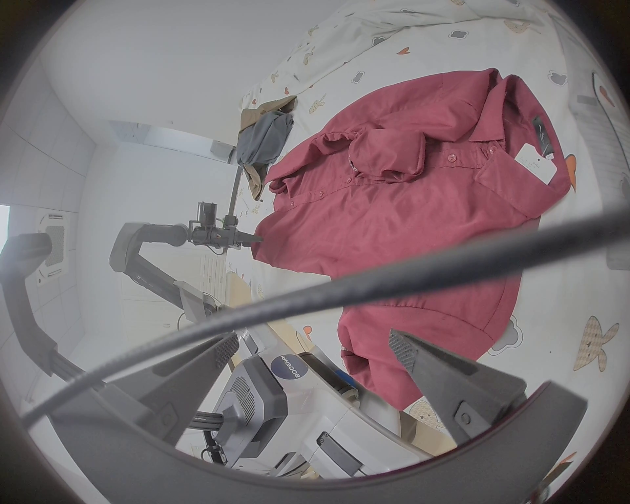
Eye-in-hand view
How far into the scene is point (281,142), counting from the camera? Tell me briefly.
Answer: The z-distance from the camera to point (281,142) is 23.8 inches.
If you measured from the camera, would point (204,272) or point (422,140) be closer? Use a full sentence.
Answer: Of point (422,140) and point (204,272), the one nearer the lens is point (422,140).
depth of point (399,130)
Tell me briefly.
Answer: The camera is separated from point (399,130) by 7.2 inches.
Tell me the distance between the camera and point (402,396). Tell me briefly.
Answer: Point (402,396) is at a depth of 5.4 inches.
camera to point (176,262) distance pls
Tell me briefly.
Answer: The depth at point (176,262) is 86.5 inches.
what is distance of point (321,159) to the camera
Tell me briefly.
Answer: Looking through the camera, point (321,159) is about 15.3 inches away.
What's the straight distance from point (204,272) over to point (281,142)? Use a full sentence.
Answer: Taking depth into account, point (204,272) and point (281,142) are 101.2 inches apart.
